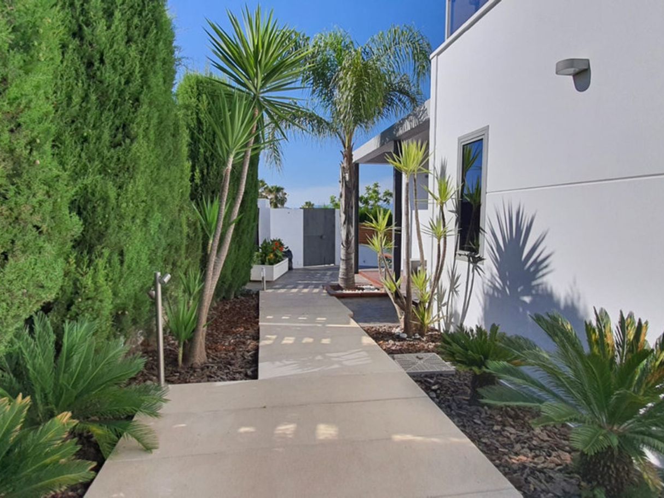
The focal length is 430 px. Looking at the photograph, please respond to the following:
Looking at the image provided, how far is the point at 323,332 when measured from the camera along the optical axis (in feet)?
17.8

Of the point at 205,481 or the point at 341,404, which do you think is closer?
the point at 205,481

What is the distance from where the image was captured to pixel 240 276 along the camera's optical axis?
26.7 ft

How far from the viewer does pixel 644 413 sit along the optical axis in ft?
7.09

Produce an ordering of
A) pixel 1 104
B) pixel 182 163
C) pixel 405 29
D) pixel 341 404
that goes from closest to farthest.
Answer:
pixel 1 104, pixel 341 404, pixel 182 163, pixel 405 29

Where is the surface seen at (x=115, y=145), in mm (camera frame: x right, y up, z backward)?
(-1711, 822, -3397)

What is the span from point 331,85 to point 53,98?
6116 millimetres

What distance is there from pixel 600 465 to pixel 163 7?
4.74m

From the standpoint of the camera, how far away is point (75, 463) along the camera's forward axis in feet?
6.46

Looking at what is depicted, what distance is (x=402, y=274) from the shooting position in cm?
660

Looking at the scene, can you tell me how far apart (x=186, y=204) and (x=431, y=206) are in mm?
3426

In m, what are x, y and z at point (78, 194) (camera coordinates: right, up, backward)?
(-1.85, 0.40, -3.14)

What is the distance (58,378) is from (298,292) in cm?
630

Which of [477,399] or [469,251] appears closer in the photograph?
[477,399]

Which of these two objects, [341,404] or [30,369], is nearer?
[30,369]

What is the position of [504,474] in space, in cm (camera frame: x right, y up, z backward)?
(100, -131, -246)

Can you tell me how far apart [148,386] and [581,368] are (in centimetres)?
275

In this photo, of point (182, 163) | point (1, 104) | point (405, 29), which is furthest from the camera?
point (405, 29)

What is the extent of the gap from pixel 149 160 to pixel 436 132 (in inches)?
163

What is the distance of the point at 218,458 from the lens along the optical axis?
2.50 metres

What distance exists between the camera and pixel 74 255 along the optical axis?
3.12 m

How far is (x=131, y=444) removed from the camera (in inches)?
104

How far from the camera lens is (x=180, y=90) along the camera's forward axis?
614 cm
